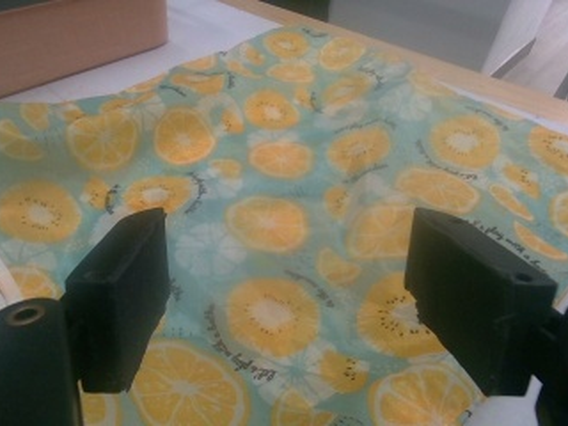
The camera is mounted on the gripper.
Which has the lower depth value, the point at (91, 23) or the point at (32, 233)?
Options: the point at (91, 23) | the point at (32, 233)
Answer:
the point at (32, 233)
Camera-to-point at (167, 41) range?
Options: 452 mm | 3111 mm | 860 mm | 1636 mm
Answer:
452 mm
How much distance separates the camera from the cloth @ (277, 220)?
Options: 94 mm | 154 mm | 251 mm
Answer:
251 mm
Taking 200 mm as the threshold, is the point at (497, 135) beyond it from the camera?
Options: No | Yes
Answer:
Yes
